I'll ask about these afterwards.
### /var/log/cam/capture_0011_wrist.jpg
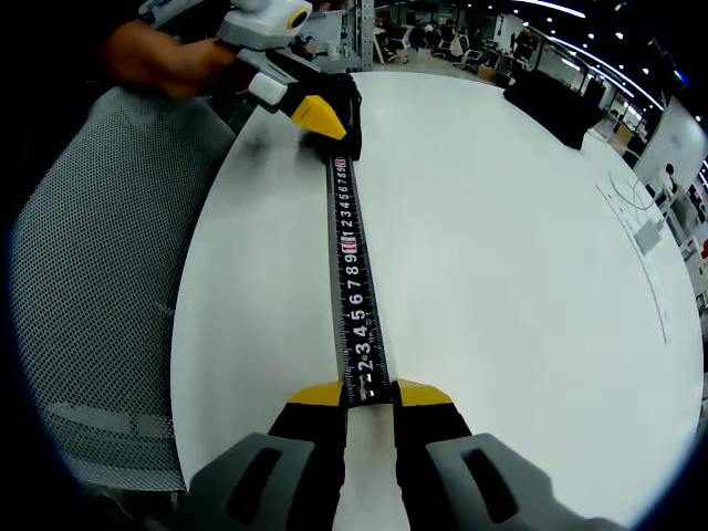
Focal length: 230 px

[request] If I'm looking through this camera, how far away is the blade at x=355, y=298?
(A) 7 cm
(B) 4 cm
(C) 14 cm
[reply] C
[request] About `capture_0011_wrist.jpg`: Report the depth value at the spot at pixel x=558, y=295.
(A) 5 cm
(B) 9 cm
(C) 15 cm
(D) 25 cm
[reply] C
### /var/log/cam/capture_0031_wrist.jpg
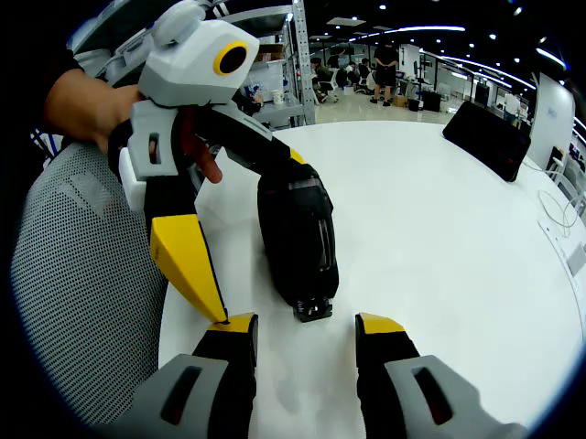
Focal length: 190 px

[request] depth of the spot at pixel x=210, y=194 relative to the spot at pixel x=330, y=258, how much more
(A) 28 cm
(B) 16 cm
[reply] B
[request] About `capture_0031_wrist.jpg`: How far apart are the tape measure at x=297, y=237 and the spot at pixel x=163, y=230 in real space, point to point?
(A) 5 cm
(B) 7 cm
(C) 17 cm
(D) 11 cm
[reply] B
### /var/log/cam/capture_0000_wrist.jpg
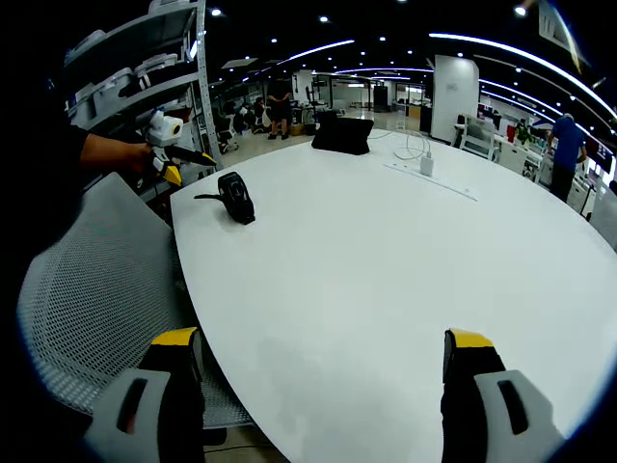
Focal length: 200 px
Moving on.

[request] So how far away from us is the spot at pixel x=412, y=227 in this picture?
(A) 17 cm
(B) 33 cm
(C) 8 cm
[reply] B
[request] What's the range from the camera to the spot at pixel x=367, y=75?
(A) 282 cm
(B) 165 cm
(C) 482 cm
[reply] C
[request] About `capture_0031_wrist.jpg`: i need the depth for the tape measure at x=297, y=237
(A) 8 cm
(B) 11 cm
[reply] B
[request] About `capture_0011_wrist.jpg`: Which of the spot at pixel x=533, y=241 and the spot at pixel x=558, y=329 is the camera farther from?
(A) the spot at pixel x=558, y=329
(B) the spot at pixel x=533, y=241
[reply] B
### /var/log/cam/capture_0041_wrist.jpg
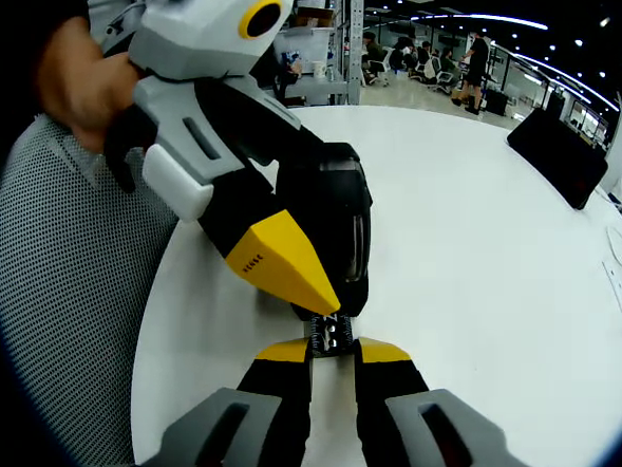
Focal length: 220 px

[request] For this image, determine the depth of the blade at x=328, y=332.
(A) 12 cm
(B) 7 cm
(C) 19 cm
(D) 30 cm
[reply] A
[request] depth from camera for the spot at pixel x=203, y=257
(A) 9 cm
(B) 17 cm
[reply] B
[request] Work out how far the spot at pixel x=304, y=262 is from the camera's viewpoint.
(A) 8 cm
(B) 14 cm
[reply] A
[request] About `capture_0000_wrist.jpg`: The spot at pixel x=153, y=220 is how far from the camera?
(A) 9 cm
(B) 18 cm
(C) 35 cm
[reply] C
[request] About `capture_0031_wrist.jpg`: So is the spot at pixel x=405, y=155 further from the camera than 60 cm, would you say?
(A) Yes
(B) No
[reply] B
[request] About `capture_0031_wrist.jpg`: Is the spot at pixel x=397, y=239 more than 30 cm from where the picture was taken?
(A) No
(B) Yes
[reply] A
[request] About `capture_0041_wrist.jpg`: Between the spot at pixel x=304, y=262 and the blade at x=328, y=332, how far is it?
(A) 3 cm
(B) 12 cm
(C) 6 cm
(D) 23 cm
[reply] C
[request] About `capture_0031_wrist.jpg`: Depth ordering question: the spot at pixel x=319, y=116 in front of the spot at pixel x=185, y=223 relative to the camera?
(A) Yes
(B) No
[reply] B
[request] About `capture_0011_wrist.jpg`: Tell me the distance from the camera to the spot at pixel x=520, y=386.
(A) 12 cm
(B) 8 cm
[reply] A
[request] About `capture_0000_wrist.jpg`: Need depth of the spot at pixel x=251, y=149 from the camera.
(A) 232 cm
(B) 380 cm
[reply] B
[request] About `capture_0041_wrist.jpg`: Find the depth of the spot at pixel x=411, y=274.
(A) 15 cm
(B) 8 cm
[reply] A
